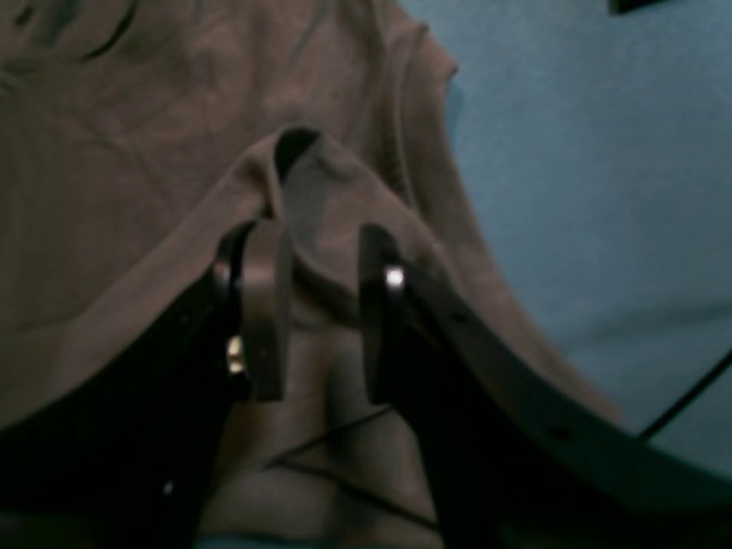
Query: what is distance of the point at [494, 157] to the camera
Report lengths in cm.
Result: approximately 16.5 centimeters
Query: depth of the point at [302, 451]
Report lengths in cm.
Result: approximately 15.5 centimeters
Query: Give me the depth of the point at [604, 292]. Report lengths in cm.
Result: approximately 15.2 centimeters
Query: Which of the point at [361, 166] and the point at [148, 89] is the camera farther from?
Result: the point at [148, 89]
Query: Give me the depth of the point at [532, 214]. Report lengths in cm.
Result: approximately 16.0 centimeters
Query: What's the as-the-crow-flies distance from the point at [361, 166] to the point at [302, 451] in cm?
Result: approximately 11.1 centimeters
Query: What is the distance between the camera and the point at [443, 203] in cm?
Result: approximately 15.7 centimeters
